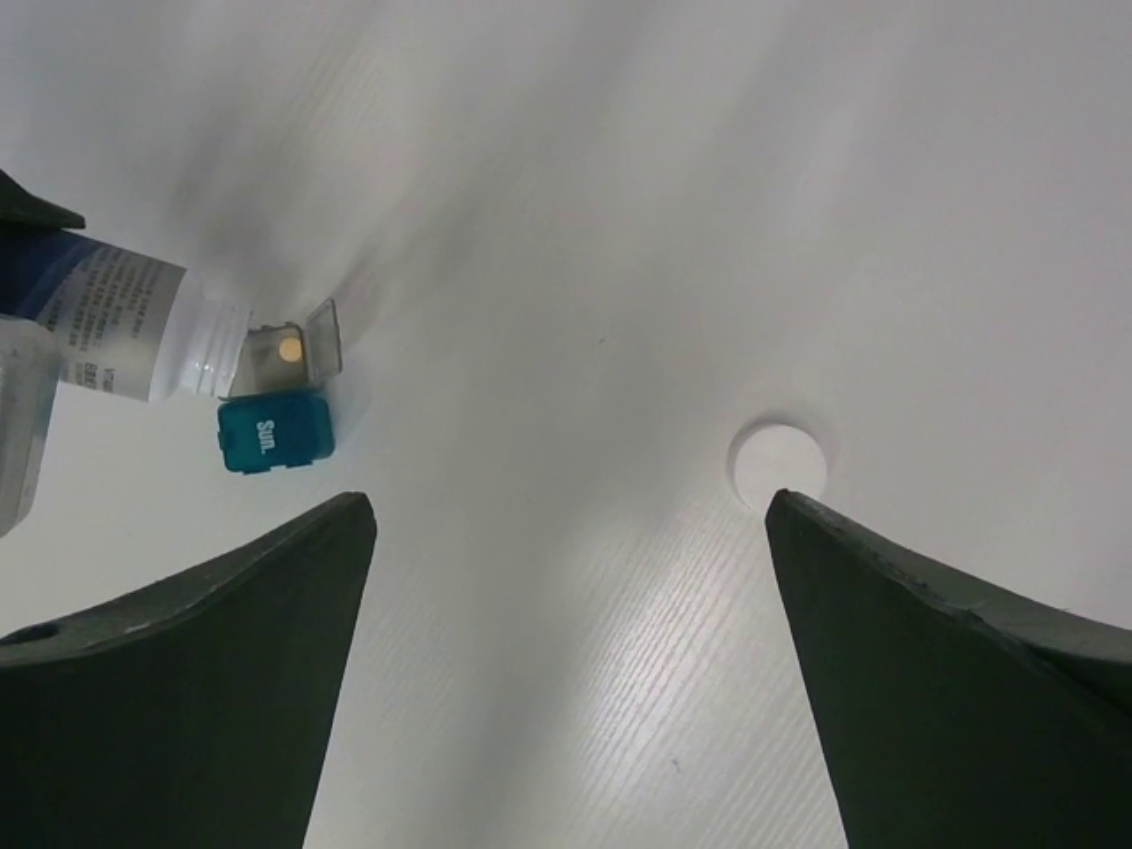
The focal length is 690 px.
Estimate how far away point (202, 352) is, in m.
0.240
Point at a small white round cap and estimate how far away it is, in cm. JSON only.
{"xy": [779, 460], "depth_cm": 28.9}
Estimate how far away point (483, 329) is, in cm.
29.6
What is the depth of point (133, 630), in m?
0.076
